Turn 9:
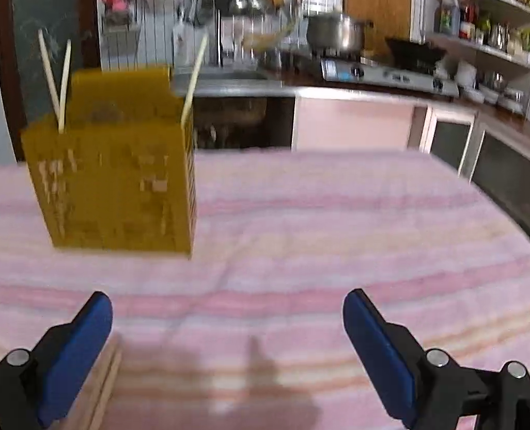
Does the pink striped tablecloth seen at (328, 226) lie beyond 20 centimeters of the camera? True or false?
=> true
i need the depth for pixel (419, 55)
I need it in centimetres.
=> 115.2
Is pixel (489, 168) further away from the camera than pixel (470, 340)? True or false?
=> true
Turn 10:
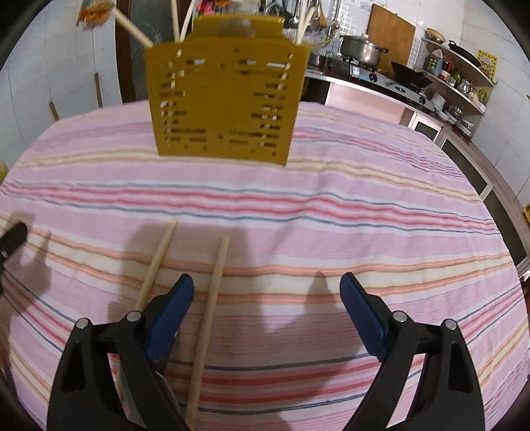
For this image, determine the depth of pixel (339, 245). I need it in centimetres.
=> 15.4
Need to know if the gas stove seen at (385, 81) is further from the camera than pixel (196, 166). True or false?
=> true
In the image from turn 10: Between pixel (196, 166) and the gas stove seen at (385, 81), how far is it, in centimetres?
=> 117.5
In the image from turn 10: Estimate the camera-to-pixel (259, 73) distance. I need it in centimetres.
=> 14.5
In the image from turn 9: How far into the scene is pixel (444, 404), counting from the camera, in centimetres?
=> 5.6
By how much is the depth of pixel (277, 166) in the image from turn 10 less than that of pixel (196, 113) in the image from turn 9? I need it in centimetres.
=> 84.3
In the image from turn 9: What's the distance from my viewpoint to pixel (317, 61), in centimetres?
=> 108.0
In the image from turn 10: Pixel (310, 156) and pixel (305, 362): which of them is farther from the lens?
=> pixel (310, 156)
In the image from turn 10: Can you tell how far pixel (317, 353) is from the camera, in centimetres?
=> 10.1
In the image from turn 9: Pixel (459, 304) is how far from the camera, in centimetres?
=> 24.8
